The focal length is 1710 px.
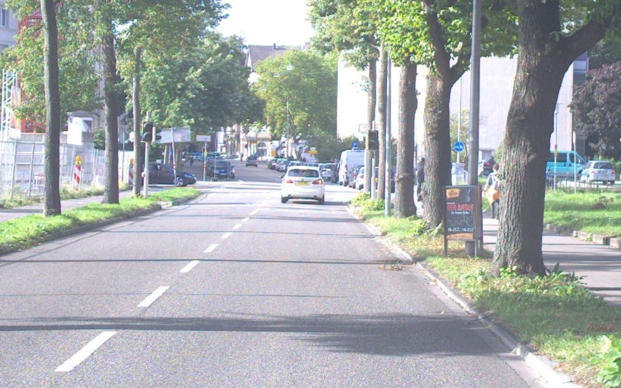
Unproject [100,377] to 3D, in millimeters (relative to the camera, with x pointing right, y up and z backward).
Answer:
(-1497, -1306, -12279)

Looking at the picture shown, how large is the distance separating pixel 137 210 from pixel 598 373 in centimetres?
3870

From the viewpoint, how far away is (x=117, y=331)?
52.1 ft

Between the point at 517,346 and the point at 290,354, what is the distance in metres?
2.14

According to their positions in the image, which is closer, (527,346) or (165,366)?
(165,366)

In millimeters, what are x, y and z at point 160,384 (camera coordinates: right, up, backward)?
(-1058, -1335, -12110)

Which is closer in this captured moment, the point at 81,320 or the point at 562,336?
the point at 562,336

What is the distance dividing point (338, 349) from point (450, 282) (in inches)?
342

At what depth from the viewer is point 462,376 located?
12883mm

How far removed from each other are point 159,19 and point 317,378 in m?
39.0

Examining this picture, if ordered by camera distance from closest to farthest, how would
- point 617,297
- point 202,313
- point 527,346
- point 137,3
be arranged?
point 527,346, point 202,313, point 617,297, point 137,3

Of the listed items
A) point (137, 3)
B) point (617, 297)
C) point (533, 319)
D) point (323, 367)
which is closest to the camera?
point (323, 367)

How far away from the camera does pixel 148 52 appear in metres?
52.3

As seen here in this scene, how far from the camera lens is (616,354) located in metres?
12.6

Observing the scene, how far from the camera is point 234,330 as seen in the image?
53.4ft

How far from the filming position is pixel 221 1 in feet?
173

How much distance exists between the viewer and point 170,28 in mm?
58719

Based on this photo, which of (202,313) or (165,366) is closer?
(165,366)

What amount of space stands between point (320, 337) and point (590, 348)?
3.05 m

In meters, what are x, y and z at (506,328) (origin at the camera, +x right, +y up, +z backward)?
(1.87, -1.28, -16.27)

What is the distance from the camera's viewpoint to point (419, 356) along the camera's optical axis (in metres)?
14.3

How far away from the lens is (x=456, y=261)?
27.7 m

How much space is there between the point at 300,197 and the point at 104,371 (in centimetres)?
5818
